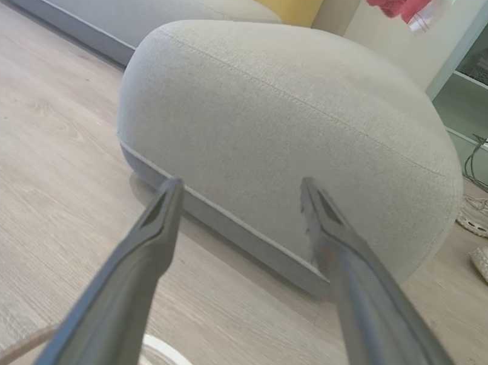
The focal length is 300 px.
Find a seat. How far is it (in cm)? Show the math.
Position in the image: (289, 112)
Edges: (143, 40), (442, 242)
Span in the image = √((442 − 143)² + (242 − 40)²) = 361 px
Physical span ≈ 57.0 cm
Distance from the camera = focal length × physical span / span in the image = 300 × 57.0 / 361 = 47.4 cm
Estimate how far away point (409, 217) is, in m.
0.402
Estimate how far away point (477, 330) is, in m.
0.654
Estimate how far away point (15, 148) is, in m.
0.625
